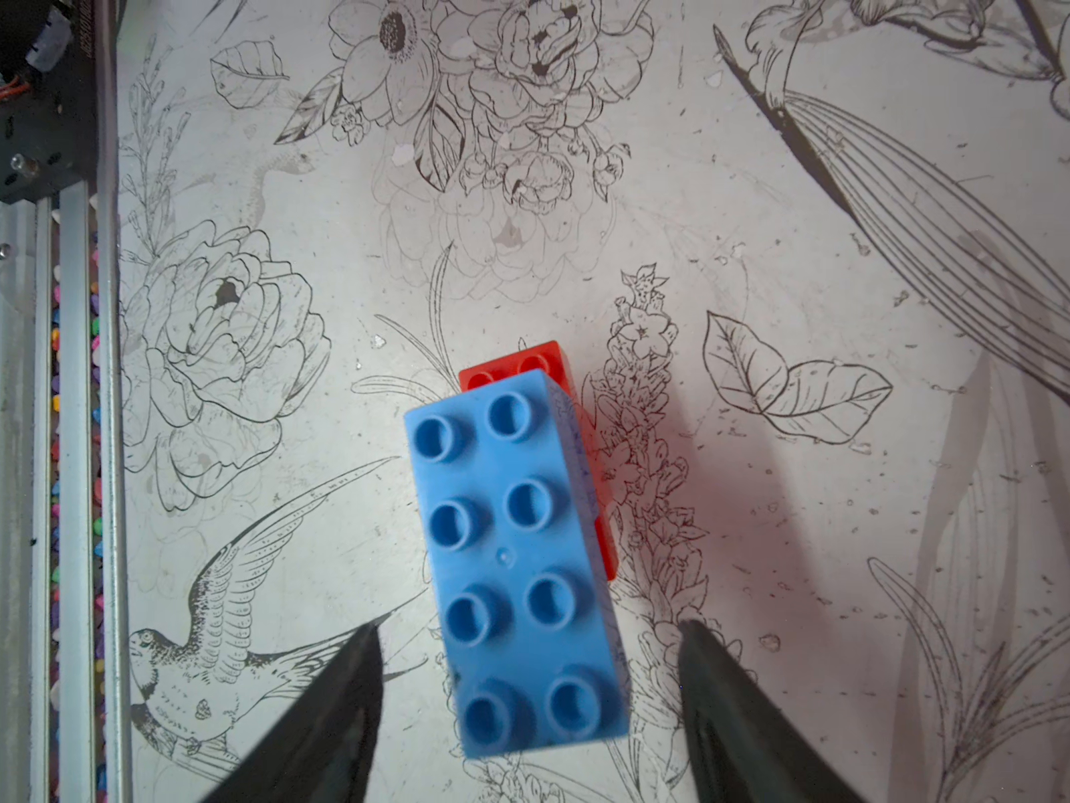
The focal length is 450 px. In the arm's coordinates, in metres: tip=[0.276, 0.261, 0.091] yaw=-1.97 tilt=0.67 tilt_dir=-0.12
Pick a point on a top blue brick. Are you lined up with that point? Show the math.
Top blue brick: pixel (537, 667)
Where the gripper would land, going straight down: (531, 651)
Offset right in the image ≈ 0.004 m
Offset up in the image ≈ 0.002 m
Image right, in the arm's axes = (cos(yaw), sin(yaw)) = (cos(-1.97), sin(-1.97)) = (-0.389, -0.921)
Image up, in the arm's axes = (-sin(yaw), cos(yaw)) = (0.921, -0.389)
Move = offset right × image right + offset up × image up = 0.004 × (-0.389, -0.921) + 0.002 × (0.921, -0.389) = (0.000, -0.004) m
Goal = tip + move = (0.276, 0.261) + (0.000, -0.004) = (0.276, 0.257) m
Length of the move = √(0.000² + (-0.004)²) = 0.004 m
Lined up (within 0.02 m)? 0.004 < 0.02, so yes
